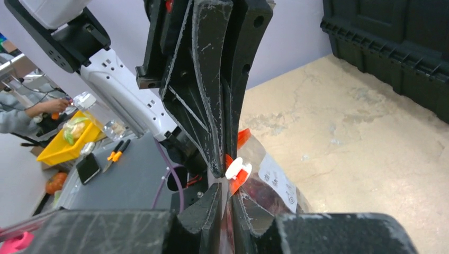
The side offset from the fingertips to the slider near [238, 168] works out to 0.4 inches to the right.
